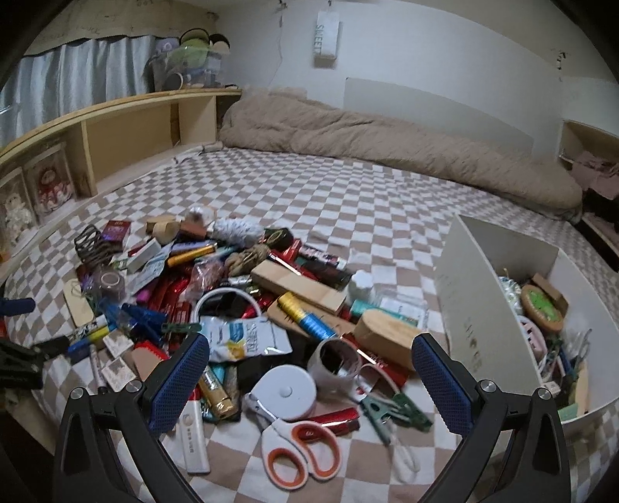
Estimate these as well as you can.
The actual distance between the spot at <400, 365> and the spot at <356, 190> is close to five hundred twenty-three millimetres.
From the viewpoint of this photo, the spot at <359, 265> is three hundred sixty-five millimetres away.
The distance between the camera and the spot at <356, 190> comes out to six hundred thirty-two millimetres.
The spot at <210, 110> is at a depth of eight hundred eighty-six millimetres.
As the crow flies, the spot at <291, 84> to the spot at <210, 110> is four hundred sixty-eight millimetres.
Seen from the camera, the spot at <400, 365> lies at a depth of two hundred thirteen millimetres.
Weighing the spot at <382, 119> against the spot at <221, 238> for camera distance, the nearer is the spot at <221, 238>.
